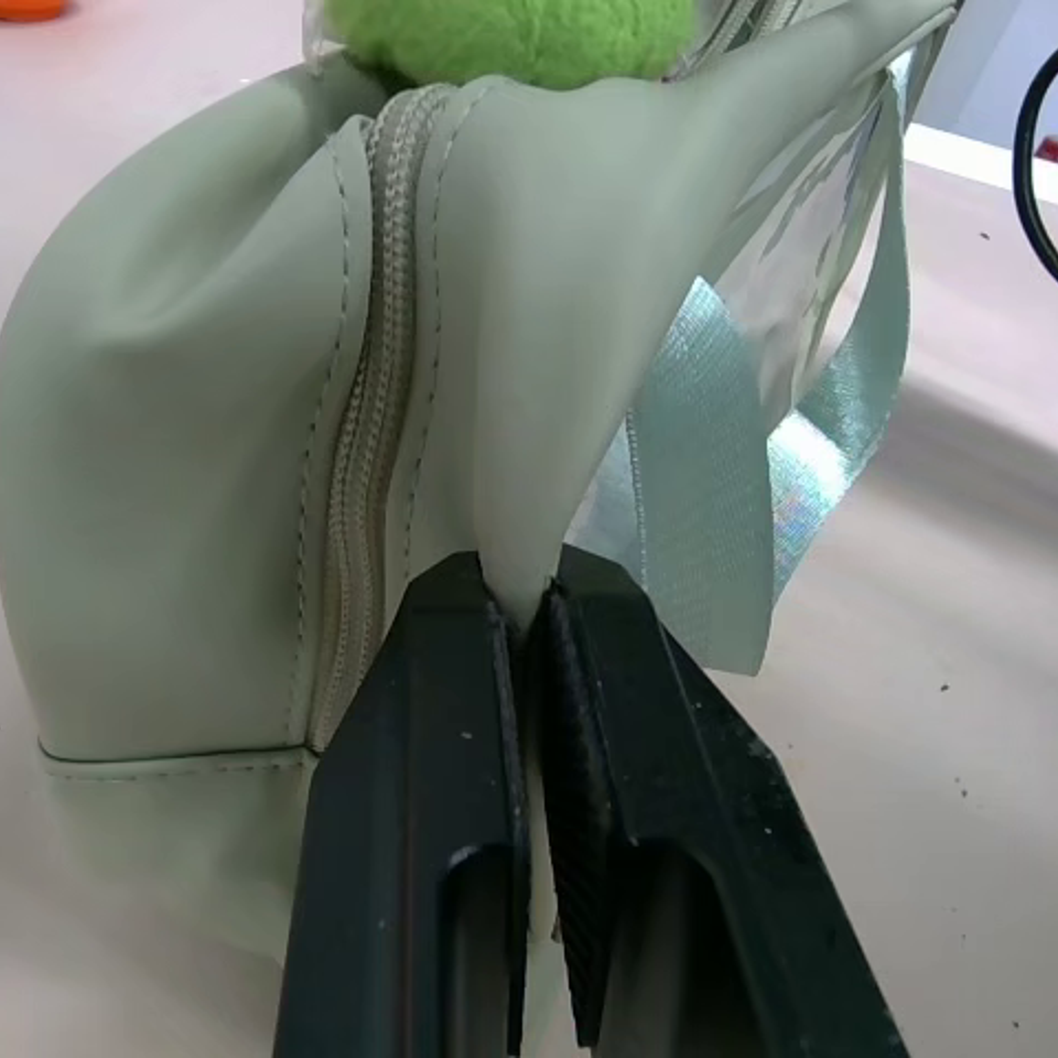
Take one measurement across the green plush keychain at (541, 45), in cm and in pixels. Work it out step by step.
Physical size ≈ 4.4 cm
Edges: (347, 45), (686, 45)
Size in pixels = 686 - 347 = 339 px
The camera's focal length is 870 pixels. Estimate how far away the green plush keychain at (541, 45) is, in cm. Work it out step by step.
Distance from the camera = focal length * physical size / size in pixels = 870 * 4.4 / 339 = 11.3 cm
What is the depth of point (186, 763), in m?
0.115
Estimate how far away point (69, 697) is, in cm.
10.9
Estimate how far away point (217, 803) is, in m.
0.117
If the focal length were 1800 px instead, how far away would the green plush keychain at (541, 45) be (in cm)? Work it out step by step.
Distance from the camera = focal length * physical size / size in pixels = 1800 * 4.4 / 339 = 23.4 cm
